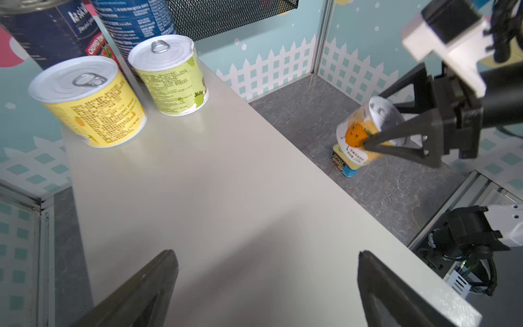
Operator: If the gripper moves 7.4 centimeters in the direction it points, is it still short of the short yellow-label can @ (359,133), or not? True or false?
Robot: true
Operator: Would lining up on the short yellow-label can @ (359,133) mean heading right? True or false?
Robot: true
